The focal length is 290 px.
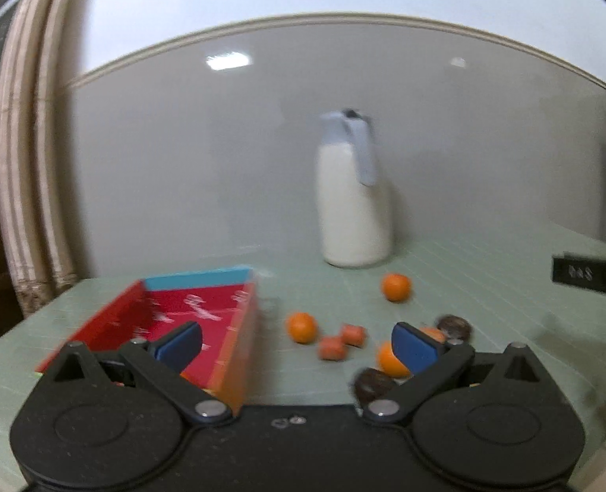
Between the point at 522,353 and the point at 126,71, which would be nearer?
the point at 522,353

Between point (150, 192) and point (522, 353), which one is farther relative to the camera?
point (150, 192)

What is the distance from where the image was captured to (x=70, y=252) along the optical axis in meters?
0.60

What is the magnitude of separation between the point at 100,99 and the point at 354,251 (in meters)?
0.71

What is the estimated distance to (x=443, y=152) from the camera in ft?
1.97

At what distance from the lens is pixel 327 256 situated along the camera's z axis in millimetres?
522

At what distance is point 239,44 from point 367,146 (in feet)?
1.34

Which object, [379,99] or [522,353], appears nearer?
[522,353]

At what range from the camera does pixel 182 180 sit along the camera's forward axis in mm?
600

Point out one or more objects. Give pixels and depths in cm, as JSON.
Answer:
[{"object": "grey-blue lid", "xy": [335, 129], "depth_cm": 45.3}, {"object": "red box", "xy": [214, 322], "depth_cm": 34.6}]

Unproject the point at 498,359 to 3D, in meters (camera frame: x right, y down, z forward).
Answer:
(0.065, 0.037, 0.077)

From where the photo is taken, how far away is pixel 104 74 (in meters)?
0.53

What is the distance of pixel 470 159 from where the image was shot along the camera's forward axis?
1.982ft

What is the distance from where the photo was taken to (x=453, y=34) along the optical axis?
53.3 cm

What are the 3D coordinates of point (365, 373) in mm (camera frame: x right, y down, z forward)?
(44, 89, 191)

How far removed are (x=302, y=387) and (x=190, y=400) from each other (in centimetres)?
18.5

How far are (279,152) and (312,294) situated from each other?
1.072 ft

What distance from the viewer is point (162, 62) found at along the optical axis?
53.7cm
